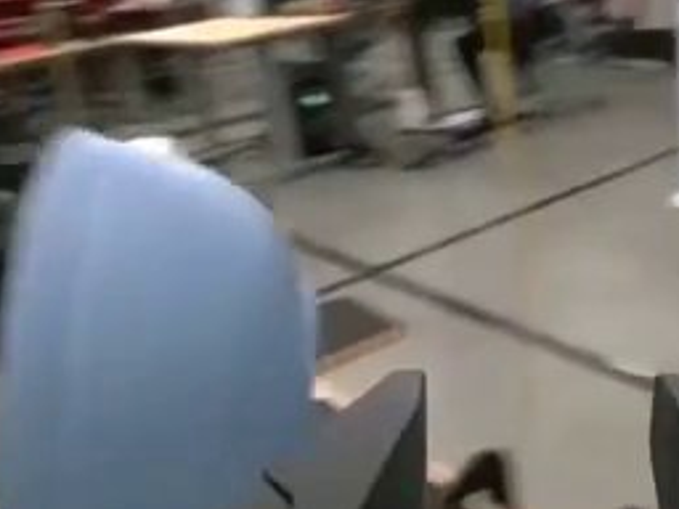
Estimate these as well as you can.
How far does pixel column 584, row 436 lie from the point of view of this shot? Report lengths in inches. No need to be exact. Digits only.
81
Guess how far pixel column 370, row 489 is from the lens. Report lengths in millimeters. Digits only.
73
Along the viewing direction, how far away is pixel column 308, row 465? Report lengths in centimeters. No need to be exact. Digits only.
8
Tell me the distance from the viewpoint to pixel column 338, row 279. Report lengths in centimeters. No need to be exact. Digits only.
332
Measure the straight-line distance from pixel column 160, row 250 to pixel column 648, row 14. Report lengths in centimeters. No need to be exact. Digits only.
430
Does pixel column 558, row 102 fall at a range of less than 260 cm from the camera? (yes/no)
No
